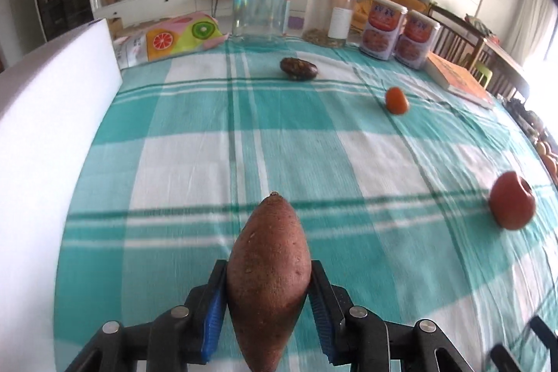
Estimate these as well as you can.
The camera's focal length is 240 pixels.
Do you know how wide the brown oblong fruit at [268, 267] is? Give it in cm. 3.5 cm
checking depth order, the brown oblong fruit at [268, 267] or the fruit-printed packet at [191, 32] nearer the camera? the brown oblong fruit
What is the true 3D distance from the fruit-printed packet at [191, 32] to the brown oblong fruit at [268, 267]? Give it in cm. 33.8 cm
